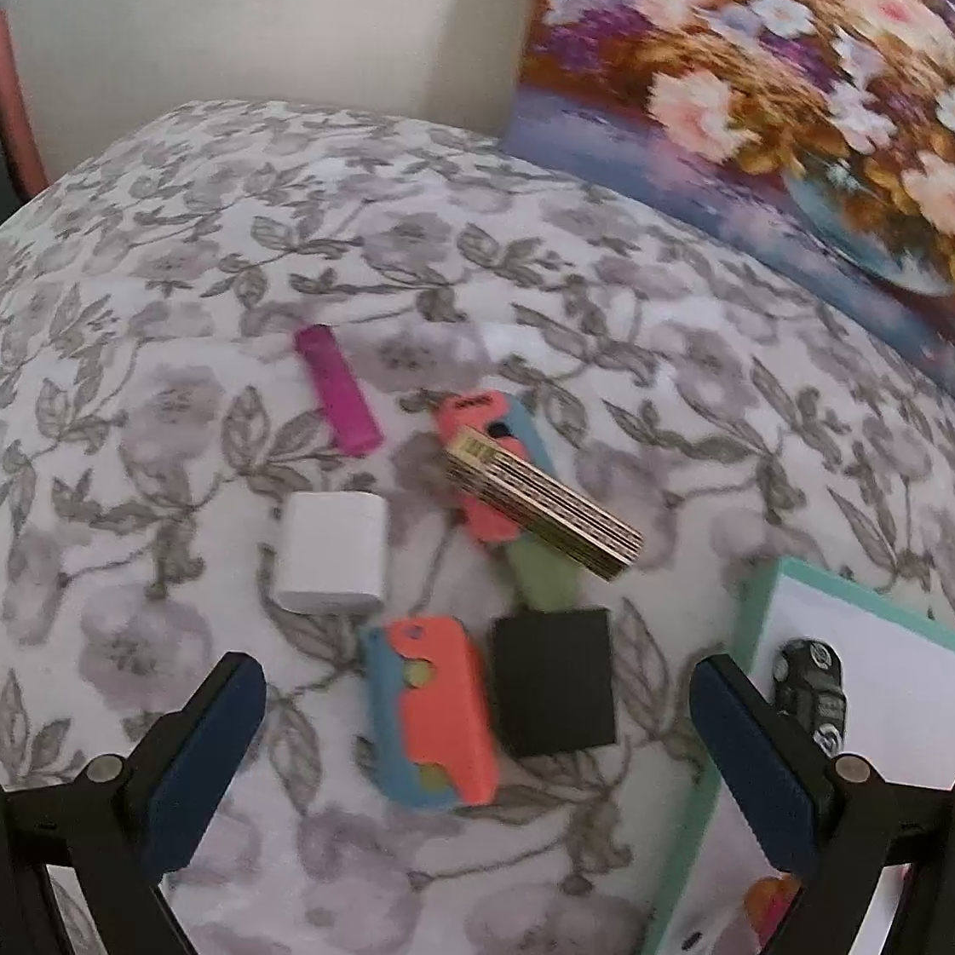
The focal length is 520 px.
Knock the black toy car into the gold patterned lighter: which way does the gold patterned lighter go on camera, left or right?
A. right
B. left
B. left
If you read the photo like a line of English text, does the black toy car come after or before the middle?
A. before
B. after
B. after
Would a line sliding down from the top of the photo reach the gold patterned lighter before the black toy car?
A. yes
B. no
A. yes
